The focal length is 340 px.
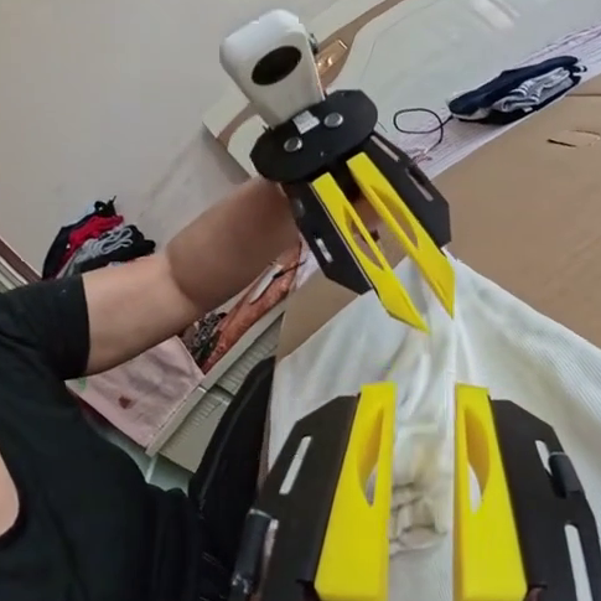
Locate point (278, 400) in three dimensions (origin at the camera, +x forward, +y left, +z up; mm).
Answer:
(589, 42, -167)

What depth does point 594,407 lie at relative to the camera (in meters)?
0.17

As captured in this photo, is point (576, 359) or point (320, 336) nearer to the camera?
point (576, 359)

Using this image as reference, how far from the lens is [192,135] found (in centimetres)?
208.2

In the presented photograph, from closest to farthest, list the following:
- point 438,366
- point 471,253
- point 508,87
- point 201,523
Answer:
point 438,366 < point 471,253 < point 201,523 < point 508,87

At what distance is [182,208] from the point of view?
2304mm

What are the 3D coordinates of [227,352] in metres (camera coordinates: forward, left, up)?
(1.744, 0.367, -0.241)

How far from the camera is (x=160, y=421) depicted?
2.23 meters

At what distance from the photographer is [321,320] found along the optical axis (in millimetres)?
785

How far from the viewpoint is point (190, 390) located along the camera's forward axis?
197.4 cm

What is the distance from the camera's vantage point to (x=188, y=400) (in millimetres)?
1989

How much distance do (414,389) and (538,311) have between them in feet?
0.54

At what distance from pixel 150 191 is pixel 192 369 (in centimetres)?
122.0

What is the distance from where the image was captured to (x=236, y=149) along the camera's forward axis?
1936mm

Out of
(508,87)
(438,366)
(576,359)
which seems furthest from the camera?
(508,87)

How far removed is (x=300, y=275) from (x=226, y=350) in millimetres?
666

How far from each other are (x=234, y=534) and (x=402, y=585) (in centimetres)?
71.3

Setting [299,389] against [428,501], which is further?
[299,389]

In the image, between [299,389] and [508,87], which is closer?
[299,389]

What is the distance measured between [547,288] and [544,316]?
70mm

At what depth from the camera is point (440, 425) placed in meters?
0.27

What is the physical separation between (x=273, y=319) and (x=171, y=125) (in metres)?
1.46

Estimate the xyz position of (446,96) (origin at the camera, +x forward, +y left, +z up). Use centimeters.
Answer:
(156.7, -64.2, 108.8)
